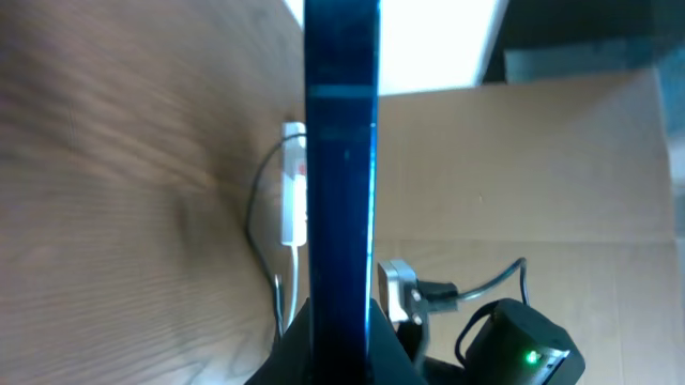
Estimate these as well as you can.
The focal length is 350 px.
how far is the surface at column 551, row 181 from the surface at column 79, row 268 in real life
[inches] Just the number. Answer: 37.8
Distance from the surface at column 374, row 311 to the surface at column 156, row 96? [inches] Just the number. Answer: 12.2
Compared with the surface at column 374, row 311, is the surface at column 397, row 291 farther from the camera? Answer yes or no. Answer: yes
Say the depth of the surface at column 156, row 96. [inches] Just the number. Answer: 12.2
